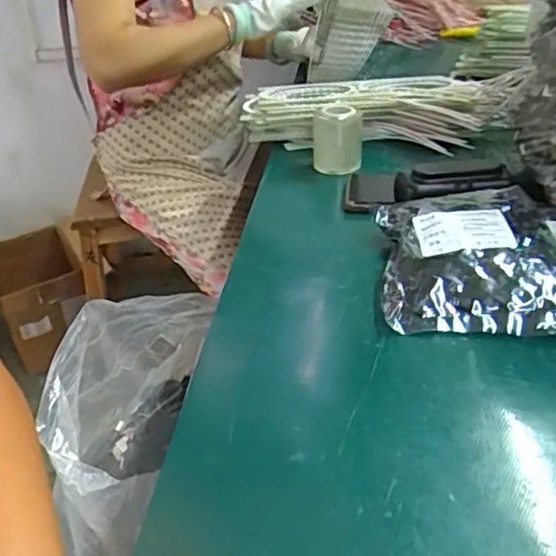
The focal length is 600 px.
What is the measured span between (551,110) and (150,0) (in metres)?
0.60

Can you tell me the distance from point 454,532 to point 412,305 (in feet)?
0.57

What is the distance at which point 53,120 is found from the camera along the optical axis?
5.305ft

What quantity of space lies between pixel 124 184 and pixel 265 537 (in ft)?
2.68

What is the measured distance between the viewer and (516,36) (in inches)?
30.82

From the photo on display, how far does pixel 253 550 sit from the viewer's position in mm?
284

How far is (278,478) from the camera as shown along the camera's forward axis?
322 mm

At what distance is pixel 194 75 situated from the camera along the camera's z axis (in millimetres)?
951

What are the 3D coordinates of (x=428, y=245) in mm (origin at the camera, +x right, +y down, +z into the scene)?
(116, -25, 462)

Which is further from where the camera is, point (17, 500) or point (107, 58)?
point (107, 58)

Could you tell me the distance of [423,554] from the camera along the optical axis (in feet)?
0.92

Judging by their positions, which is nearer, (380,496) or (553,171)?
(380,496)

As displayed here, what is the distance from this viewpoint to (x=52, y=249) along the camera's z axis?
1.76 m

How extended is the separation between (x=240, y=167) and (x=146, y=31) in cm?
34.1

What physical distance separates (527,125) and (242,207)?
523mm

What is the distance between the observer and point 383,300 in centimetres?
43.7

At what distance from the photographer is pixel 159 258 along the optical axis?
1567 mm

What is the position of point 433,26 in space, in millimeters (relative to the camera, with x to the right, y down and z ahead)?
(290, -470, 1113)

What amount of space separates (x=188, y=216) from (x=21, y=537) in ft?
2.49

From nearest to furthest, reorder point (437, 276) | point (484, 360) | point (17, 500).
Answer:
point (17, 500) → point (484, 360) → point (437, 276)

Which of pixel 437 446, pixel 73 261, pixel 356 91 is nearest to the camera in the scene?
pixel 437 446

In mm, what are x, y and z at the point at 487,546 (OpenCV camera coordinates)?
(99, 126, 280)
